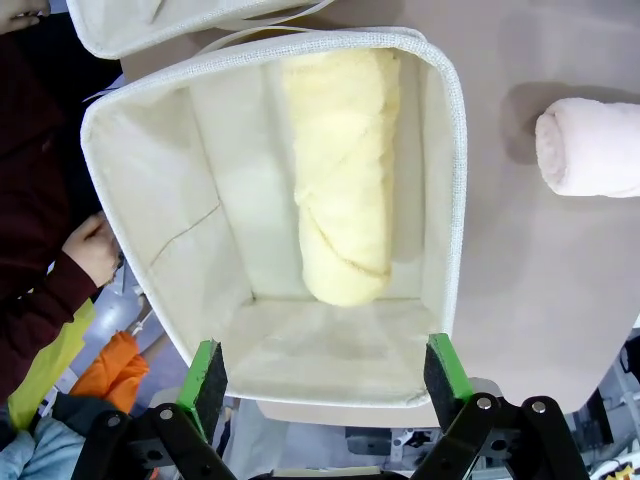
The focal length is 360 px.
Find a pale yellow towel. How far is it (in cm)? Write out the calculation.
Position in the image: (340, 180)
Opposite edges: (295, 178), (394, 178)
Span in the image = 394 − 295 = 99 px
Physical span ≈ 7.1 cm
Depth = focal length × physical span / span in the image = 360 × 7.1 / 99 = 25.8 cm
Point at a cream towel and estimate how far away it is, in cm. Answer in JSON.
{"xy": [590, 149], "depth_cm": 19.9}
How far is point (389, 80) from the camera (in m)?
0.214
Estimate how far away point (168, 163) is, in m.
0.266
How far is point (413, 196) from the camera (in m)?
0.319
